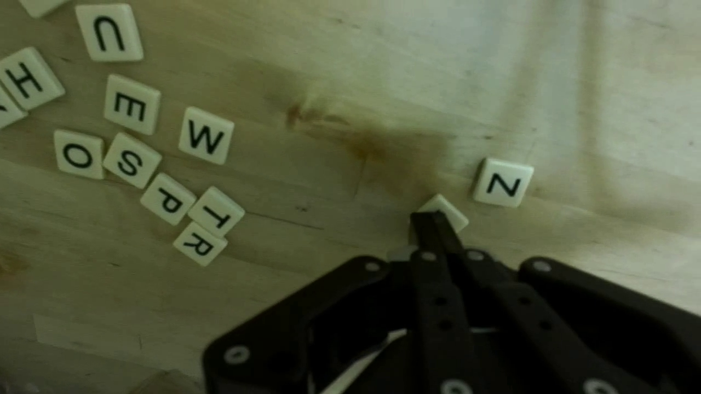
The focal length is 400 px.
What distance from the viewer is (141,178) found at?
17.0 cm

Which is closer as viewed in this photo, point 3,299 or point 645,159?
point 645,159

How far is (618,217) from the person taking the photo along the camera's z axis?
0.552 ft

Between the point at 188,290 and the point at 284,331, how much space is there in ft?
0.43

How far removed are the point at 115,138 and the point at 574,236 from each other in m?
0.20

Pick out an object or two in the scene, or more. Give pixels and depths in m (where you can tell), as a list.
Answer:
- corner block (41,5)
- letter block (453,215): 0.172 m

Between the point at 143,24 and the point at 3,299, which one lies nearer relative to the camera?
the point at 143,24

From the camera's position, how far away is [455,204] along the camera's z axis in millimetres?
170

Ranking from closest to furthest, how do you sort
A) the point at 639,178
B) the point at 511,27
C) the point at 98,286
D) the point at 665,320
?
the point at 665,320, the point at 511,27, the point at 639,178, the point at 98,286

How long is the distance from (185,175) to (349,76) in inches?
3.24

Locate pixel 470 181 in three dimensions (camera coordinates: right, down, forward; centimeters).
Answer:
(4.8, -0.7, 16.5)

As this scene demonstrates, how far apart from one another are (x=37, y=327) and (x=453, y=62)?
0.26 m

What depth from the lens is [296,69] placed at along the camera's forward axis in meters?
0.15

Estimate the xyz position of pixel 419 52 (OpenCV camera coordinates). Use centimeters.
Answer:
(2.3, -5.2, 14.2)

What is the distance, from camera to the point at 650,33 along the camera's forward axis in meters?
0.14

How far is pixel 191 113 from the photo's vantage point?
154 mm

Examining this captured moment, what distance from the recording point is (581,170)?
0.523 feet

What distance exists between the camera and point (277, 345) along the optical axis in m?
0.09
